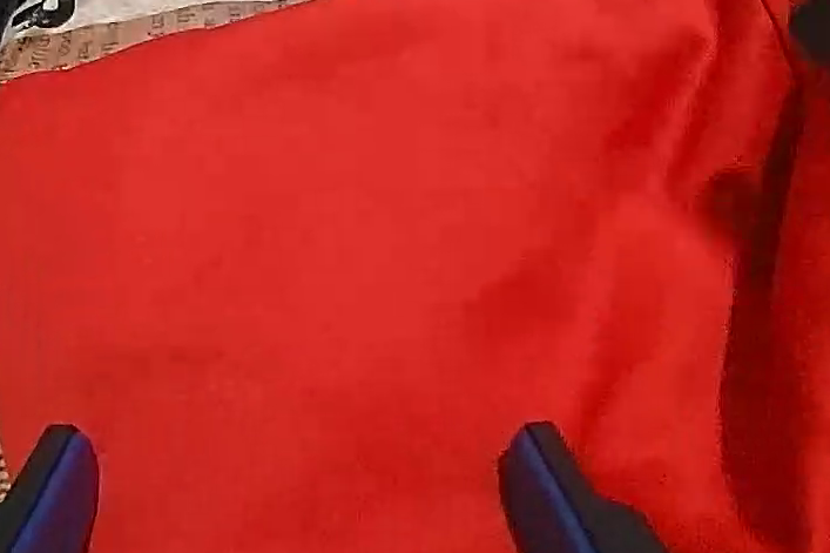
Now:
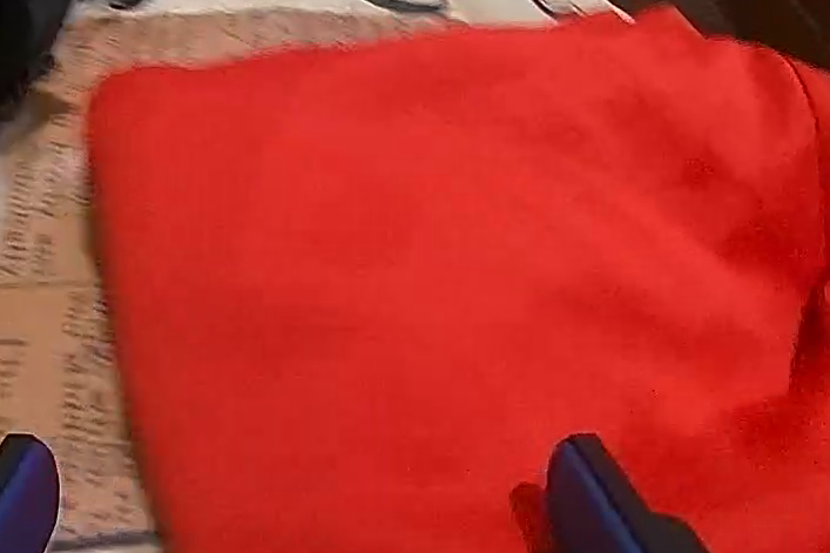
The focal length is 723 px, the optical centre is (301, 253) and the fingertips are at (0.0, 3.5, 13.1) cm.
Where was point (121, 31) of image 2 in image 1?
[45, 48]
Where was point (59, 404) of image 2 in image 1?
out of view
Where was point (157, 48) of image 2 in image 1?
[75, 58]
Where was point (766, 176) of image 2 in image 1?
[731, 96]
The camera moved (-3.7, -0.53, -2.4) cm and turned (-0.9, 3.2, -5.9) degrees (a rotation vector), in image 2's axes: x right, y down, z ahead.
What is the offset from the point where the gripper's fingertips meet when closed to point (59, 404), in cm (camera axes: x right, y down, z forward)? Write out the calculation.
Same point in image 1: out of view, so can't triangulate
Estimated depth ≈ 20.3 cm
Right of the camera ≈ -7.2 cm
Down from the camera ≈ 4.5 cm
From the fingertips = (right, down, depth) - fingertips = (-7.2, 4.5, 20.3) - (0.0, 3.5, 13.1) = (-7.2, 1.0, 7.2) cm
Would the fingertips close on that exact spot? no
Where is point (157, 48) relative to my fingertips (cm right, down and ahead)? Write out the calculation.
Same point in image 1: (75, 58)
Lens distortion: noticeable, but triangulation still works here
With the camera's turn undone = (75, 58) rotated by (0.9, -3.2, 5.9) degrees = (51, 17)
Shift in x = 51 - 157 = -106 px
Pixels from centre = 51 - 301 = -250 px
Depth = (focal length × move right - pixels from centre × move ahead) / shift = (723 × (-3.7) - (-250) × (-2.4)) / (-106) = (-2675.1 - 600) / (-106) = -3275.1 / (-106) = 30.9 cm
Right of the camera ≈ -6.4 cm
Down from the camera ≈ -9.1 cm
From the fingertips = (right, down, depth) - fingertips = (-6.4, -9.1, 30.9) - (0.0, 3.5, 13.1) = (-6.4, -12.6, 17.8) cm
Would the fingertips close on that exact spot? no
